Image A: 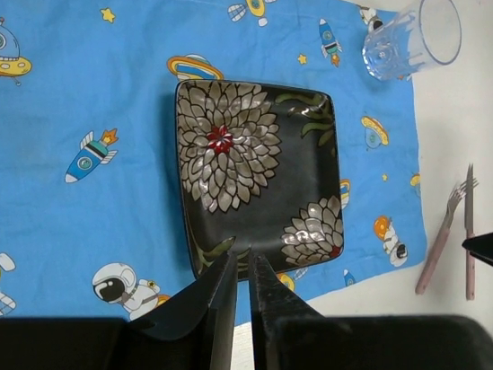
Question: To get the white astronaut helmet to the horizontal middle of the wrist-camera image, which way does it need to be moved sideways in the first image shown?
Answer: Right

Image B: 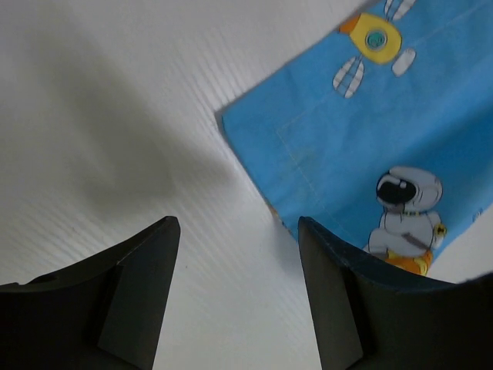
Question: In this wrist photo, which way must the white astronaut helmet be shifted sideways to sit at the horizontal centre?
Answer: Left

